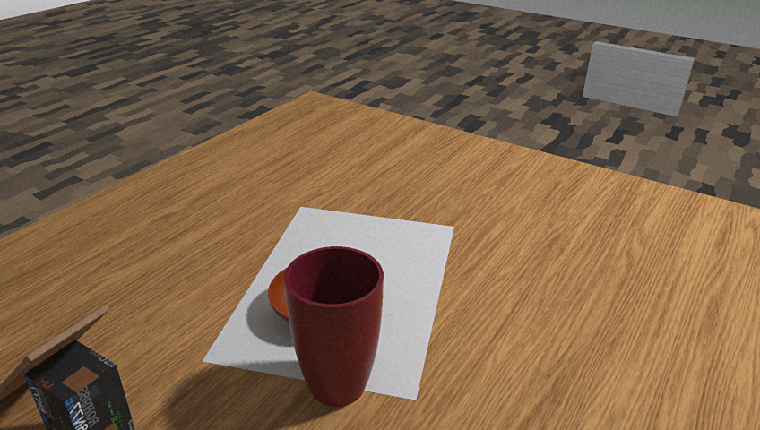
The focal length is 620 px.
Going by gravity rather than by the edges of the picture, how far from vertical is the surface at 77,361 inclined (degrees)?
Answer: about 90 degrees
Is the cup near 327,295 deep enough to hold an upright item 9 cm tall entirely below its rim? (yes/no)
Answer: yes
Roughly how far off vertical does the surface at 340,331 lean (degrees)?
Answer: about 2 degrees
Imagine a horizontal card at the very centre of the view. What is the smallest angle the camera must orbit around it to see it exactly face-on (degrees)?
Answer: about 58 degrees
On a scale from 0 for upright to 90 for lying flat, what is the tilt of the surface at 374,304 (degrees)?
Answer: about 1 degree
